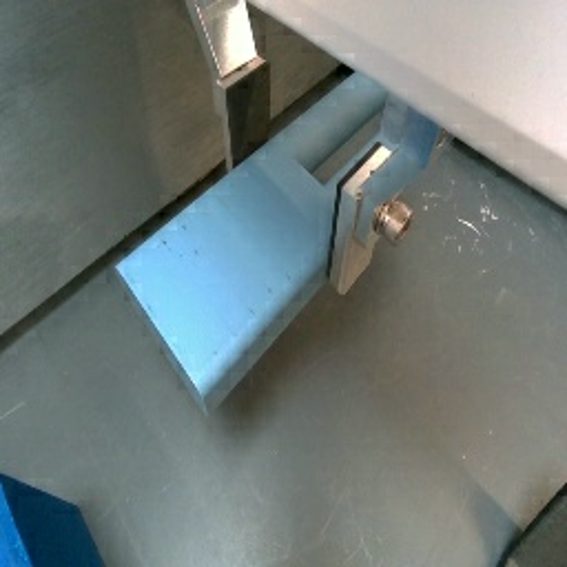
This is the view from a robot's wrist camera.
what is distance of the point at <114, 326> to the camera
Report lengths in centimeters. approximately 18.2 cm
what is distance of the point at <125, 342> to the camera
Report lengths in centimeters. approximately 17.8 cm
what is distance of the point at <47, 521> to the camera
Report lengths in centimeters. approximately 11.5 cm
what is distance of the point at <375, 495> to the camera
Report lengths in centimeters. approximately 14.2 cm
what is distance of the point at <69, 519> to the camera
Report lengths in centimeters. approximately 13.0 cm
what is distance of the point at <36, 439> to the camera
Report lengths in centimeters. approximately 15.8 cm
